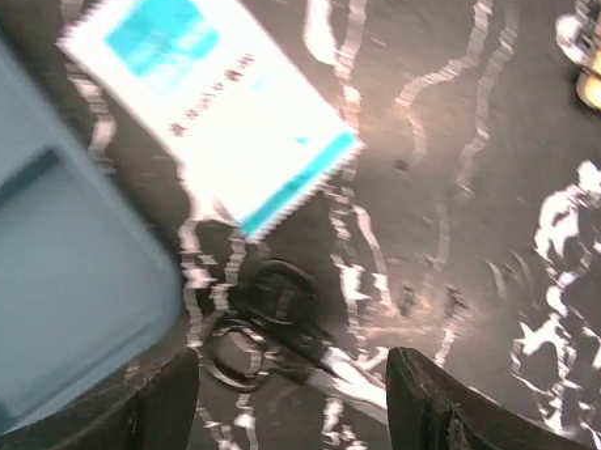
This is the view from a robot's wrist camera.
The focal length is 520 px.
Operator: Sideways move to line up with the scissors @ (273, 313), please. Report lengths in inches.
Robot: left 0.4 in
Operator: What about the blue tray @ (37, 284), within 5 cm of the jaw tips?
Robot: nope
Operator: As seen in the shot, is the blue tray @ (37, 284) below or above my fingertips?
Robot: above
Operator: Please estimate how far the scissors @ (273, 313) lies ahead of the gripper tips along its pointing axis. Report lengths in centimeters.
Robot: 5.5 cm
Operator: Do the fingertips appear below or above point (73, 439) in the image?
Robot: above
